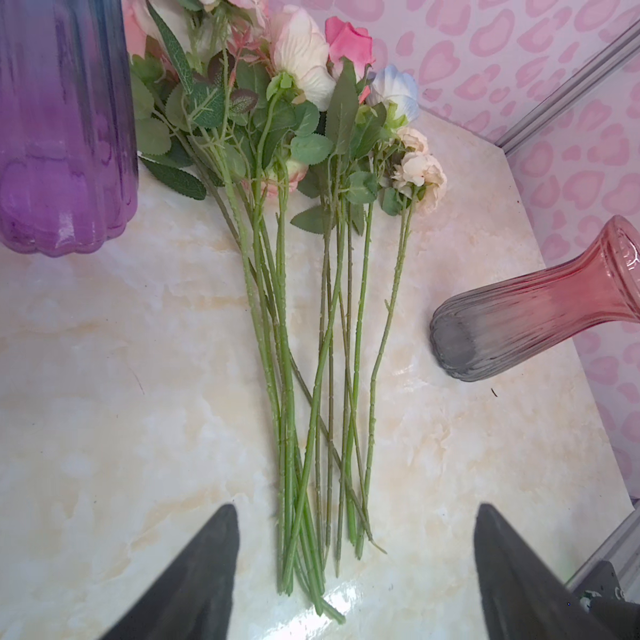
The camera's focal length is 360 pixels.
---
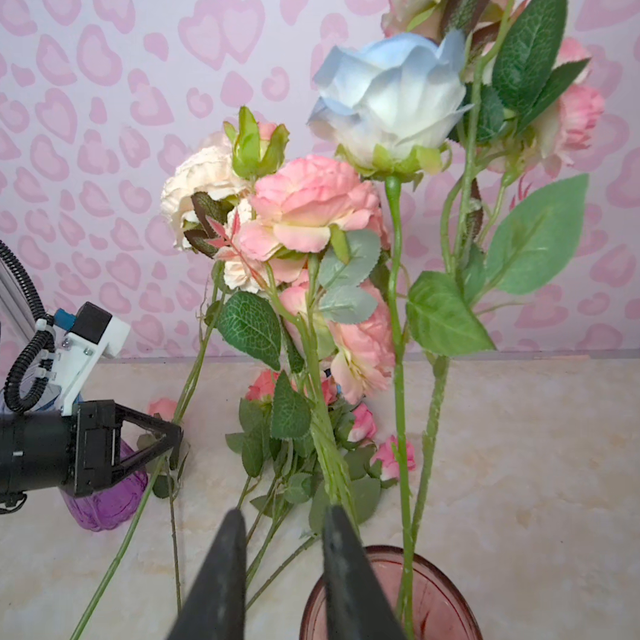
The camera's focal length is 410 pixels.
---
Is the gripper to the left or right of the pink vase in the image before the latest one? left
